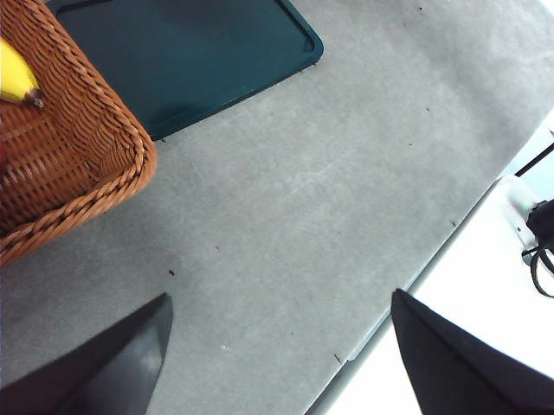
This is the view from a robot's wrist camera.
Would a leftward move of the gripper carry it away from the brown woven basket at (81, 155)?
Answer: no
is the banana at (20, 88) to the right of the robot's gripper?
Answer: no
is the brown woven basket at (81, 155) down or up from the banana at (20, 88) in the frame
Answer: down
